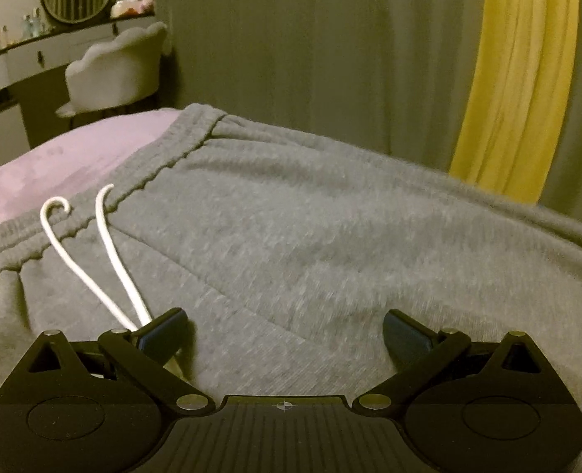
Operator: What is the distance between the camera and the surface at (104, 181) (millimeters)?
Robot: 235 millimeters or so.
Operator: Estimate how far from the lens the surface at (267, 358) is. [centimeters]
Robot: 13.4 centimeters, roughly.
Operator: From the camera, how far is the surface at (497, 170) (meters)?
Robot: The camera is 0.744 meters from the surface at (497, 170).
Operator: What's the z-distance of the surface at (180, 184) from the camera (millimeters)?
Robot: 232 millimeters from the camera.
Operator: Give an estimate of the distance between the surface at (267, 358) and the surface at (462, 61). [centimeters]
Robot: They're about 88.7 centimeters apart.
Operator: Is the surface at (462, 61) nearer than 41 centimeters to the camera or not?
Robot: No.
